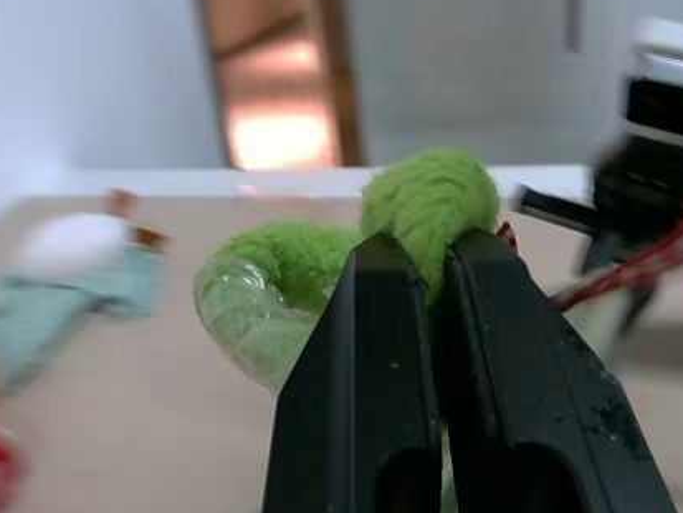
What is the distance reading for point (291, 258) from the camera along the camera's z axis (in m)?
0.124

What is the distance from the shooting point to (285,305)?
0.121 metres

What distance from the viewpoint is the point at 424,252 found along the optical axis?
0.084 meters

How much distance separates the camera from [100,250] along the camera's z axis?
0.545 metres

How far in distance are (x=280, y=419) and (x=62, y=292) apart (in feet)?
1.665

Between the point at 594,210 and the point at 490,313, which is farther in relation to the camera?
the point at 594,210

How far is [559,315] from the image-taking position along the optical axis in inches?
2.73

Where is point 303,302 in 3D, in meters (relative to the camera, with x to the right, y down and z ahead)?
(-0.007, 0.008, 0.124)

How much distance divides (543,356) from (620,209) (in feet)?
0.843

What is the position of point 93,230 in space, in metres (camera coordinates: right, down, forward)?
(-0.206, -0.022, 0.548)

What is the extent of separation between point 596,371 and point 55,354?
1.588ft

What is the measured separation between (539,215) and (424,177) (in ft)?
0.843

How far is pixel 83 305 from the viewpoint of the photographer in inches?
20.35

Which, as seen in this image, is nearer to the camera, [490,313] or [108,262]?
[490,313]

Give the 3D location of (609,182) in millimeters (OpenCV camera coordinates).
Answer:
(122, -34, 290)

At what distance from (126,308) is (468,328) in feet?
1.582

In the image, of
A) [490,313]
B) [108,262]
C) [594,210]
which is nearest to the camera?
[490,313]

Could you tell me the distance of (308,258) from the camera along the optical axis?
125 mm

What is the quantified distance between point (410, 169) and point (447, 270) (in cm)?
1.7

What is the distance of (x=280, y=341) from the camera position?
115mm

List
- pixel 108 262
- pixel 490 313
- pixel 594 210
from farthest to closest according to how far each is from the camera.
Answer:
pixel 108 262 → pixel 594 210 → pixel 490 313

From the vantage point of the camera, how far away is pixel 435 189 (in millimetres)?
88
